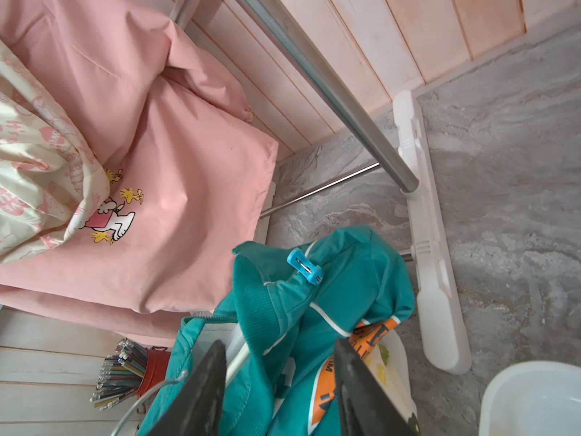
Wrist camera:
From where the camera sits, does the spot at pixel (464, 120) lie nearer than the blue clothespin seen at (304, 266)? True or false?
false
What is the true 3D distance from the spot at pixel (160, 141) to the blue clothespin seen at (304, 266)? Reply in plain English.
~12.6 inches
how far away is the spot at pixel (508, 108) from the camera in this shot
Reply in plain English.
That's 13.1 inches.
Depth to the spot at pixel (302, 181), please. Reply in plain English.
The depth is 23.6 inches.
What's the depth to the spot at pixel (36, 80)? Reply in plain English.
11.6 inches from the camera.
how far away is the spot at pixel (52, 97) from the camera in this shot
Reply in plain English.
The camera is 12.0 inches from the spot at pixel (52, 97).
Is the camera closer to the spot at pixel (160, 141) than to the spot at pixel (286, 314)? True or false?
false
